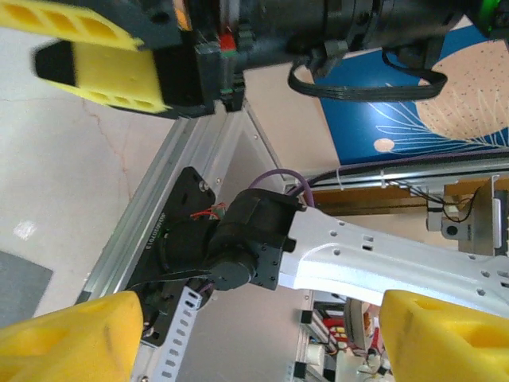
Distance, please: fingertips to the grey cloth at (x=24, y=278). 21.1 centimetres
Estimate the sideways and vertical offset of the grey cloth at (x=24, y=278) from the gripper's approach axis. left 16.7 centimetres; down 8.0 centimetres
